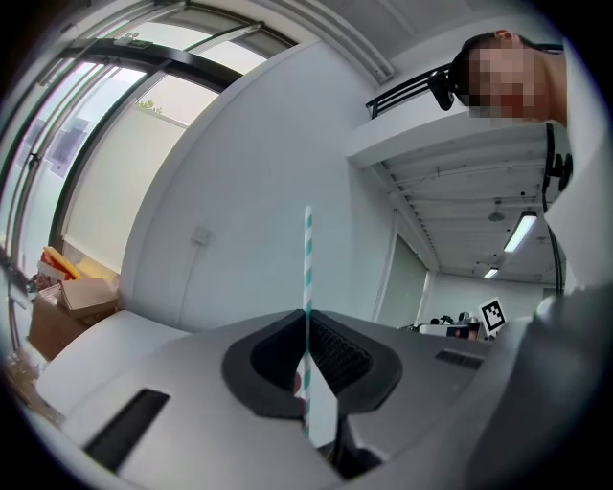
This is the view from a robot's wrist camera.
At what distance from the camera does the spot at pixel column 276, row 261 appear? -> 86.9 centimeters
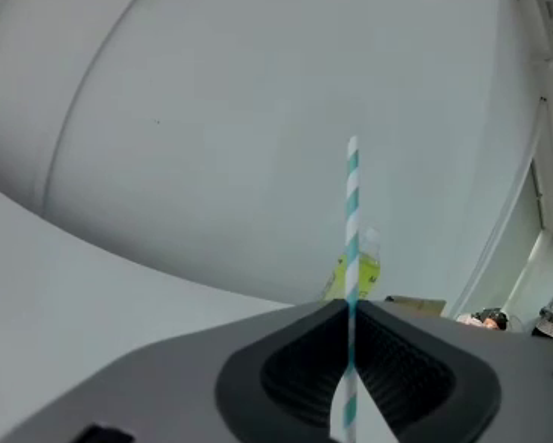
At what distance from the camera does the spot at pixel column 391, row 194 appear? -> 62.1 centimeters
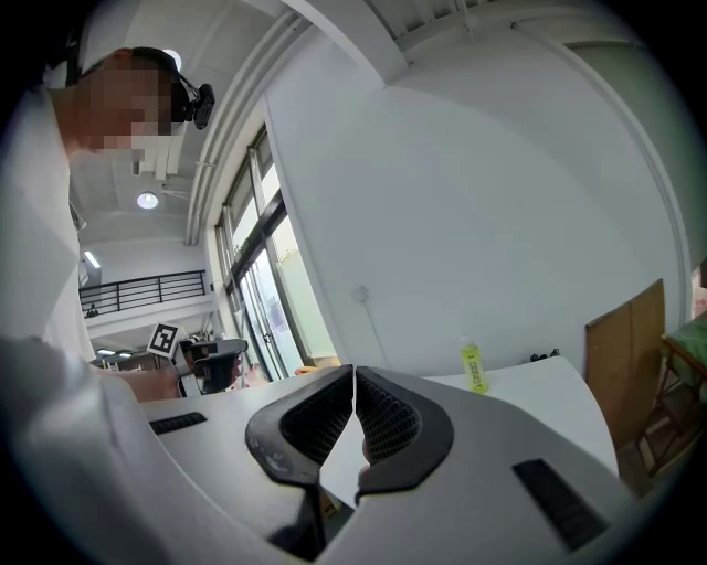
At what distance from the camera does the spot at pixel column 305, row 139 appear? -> 108.9 centimeters
